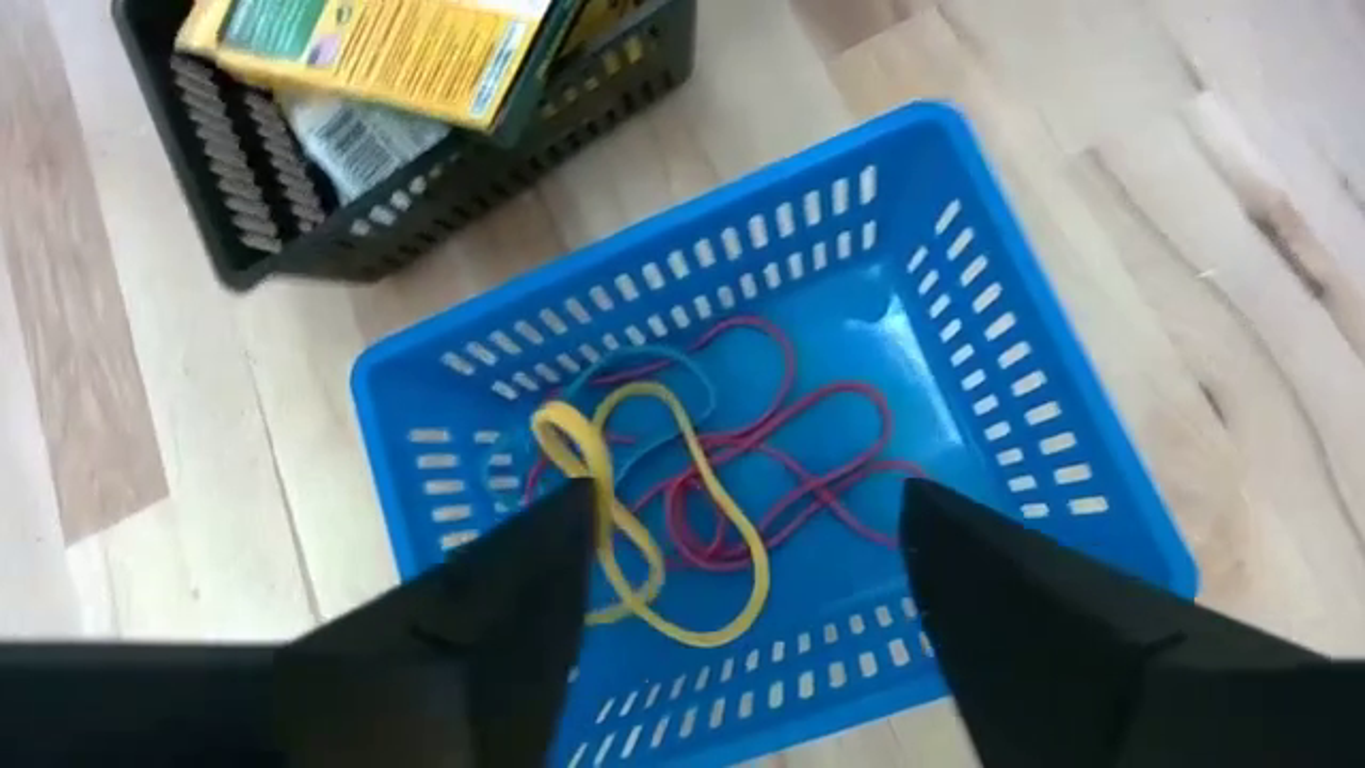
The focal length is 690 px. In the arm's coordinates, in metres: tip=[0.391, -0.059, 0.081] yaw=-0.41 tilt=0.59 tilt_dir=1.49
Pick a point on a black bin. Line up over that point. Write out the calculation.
Black bin: at (278, 214)
Spot straight below the gripper: (787, 512)
Gap right in the image: about -0.151 m
Gap up in the image: about 0.090 m
Image right, in the arm's axes = (cos(yaw), sin(yaw)) = (cos(-0.41), sin(-0.41)) = (0.917, -0.399)
Image up, in the arm's axes = (-sin(yaw), cos(yaw)) = (0.399, 0.917)
Move = gap right * image right + gap up * image up = -0.151 * (0.917, -0.399) + 0.090 * (0.399, 0.917) = (-0.103, 0.143) m
Target = tip + move = (0.391, -0.059) + (-0.103, 0.143) = (0.288, 0.084) m
Distance to move = sqrt((-0.103)^2 + 0.143^2) = 0.176 m
Already lined up (within 0.02 m)? 0.176 >= 0.02, so no
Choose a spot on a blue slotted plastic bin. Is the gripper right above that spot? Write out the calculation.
Blue slotted plastic bin: at (860, 246)
Spot straight below the gripper: (787, 512)
Gap right in the image: about 0.022 m
Gap up in the image: about 0.072 m
Image right, in the arm's axes = (cos(yaw), sin(yaw)) = (cos(-0.41), sin(-0.41)) = (0.917, -0.399)
Image up, in the arm's axes = (-sin(yaw), cos(yaw)) = (0.399, 0.917)
Move = gap right * image right + gap up * image up = 0.022 * (0.917, -0.399) + 0.072 * (0.399, 0.917) = (0.049, 0.057) m
Target = tip + move = (0.391, -0.059) + (0.049, 0.057) = (0.440, -0.002) m
Distance to move = sqrt(0.049^2 + 0.057^2) = 0.075 m
Lined up (within 0.02 m)? 0.075 >= 0.02, so no
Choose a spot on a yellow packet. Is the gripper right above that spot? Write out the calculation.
Yellow packet: at (423, 56)
Spot straight below the gripper: (787, 512)
Gap right in the image: about -0.081 m
Gap up in the image: about 0.108 m
Image right, in the arm's axes = (cos(yaw), sin(yaw)) = (cos(-0.41), sin(-0.41)) = (0.917, -0.399)
Image up, in the arm's axes = (-sin(yaw), cos(yaw)) = (0.399, 0.917)
Move = gap right * image right + gap up * image up = -0.081 * (0.917, -0.399) + 0.108 * (0.399, 0.917) = (-0.031, 0.131) m
Target = tip + move = (0.391, -0.059) + (-0.031, 0.131) = (0.360, 0.072) m
Distance to move = sqrt((-0.031)^2 + 0.131^2) = 0.135 m
Lined up (within 0.02 m)? 0.135 >= 0.02, so no
